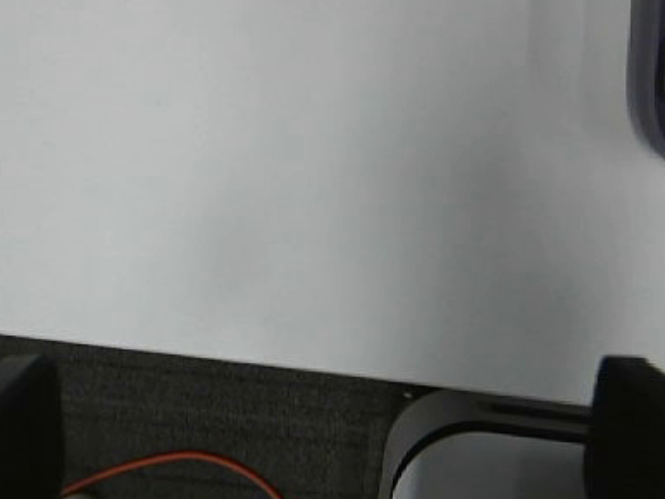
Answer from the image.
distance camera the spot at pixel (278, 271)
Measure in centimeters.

Approximately 29.2 centimeters.

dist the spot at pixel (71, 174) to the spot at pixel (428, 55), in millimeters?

Approximately 126 millimeters.

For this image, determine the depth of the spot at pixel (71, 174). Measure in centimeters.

Approximately 28.6 centimeters.

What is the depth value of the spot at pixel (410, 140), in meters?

Approximately 0.282 meters.

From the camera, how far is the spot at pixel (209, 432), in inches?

Approximately 50.2 inches.

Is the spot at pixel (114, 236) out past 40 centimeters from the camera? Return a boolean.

False

